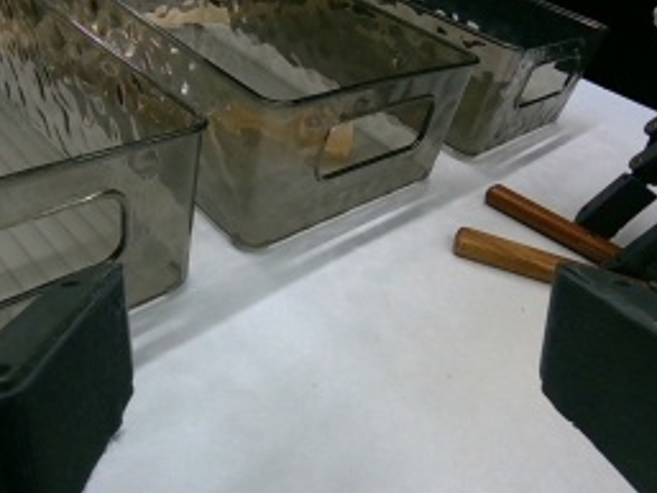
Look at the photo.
the point at (543, 415) depth estimate (centimeters): 22
more distant: the point at (57, 75) or the point at (430, 37): point at (430, 37)
3D distance between the point at (111, 300) and the point at (543, 415) (centimeters): 19
viewer distance to the point at (632, 264) (centimeters): 29
deeper object, the point at (111, 300) vs the point at (397, 445): point at (397, 445)
the point at (435, 430) camera distance (centimeters): 21
the point at (397, 445) / the point at (430, 37) distance (centimeters): 23
